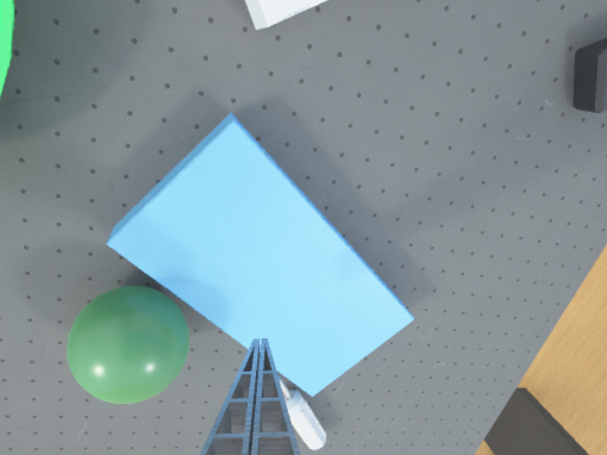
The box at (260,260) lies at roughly 7.7 inches from the camera.
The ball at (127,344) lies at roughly 6.5 inches from the camera.
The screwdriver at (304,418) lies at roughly 10.2 inches from the camera.
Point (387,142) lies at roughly 8.3 inches from the camera.
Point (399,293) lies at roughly 10.0 inches from the camera.
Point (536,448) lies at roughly 61.6 inches from the camera.
